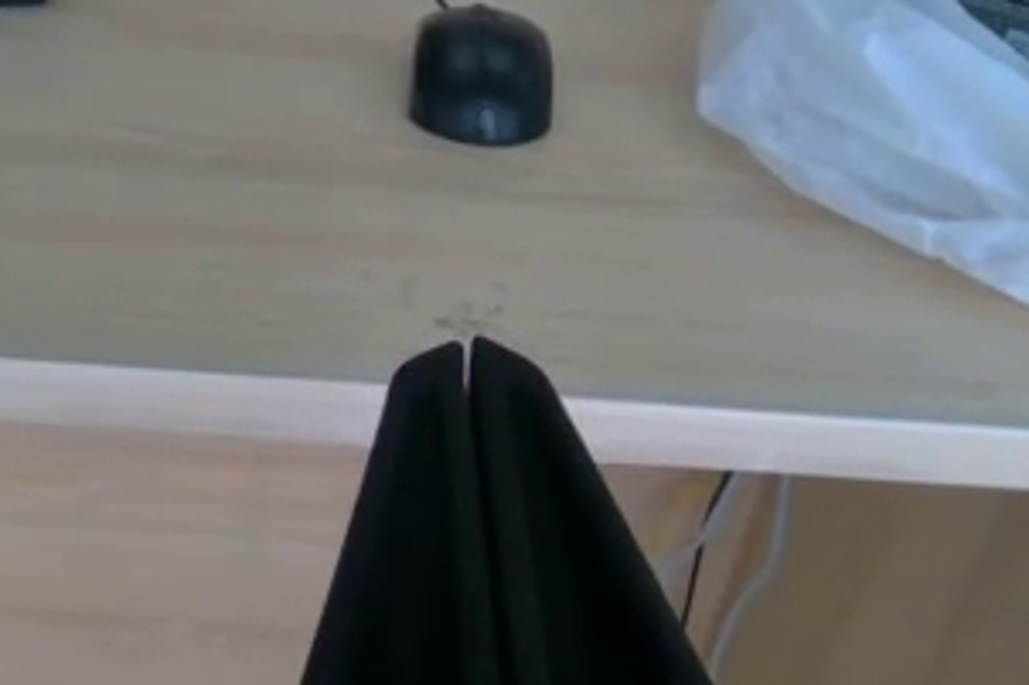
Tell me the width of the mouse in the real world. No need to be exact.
around 2 inches
